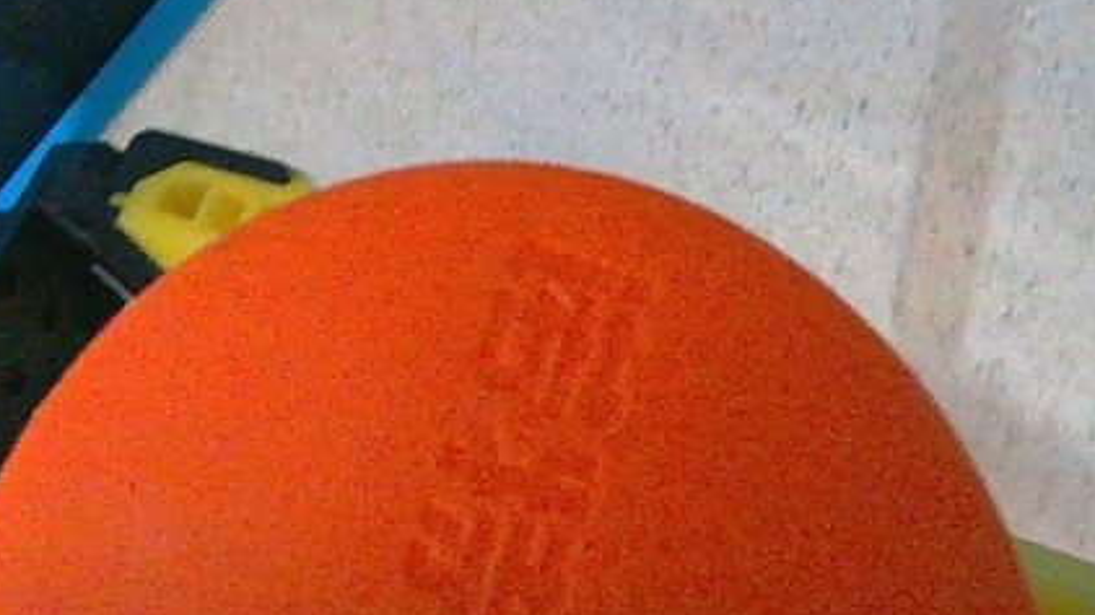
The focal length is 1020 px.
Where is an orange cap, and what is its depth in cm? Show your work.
Pixel: (481, 463)
Edge pixels: (6, 468), (971, 468)
Apparent span = 971 - 6 = 965 px
Actual span ≈ 4.9 cm
Depth = focal length * actual span / apparent span = 1020 * 4.9 / 965 = 5.2 cm
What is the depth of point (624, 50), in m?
0.51
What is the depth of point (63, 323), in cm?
22.9
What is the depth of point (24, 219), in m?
0.22
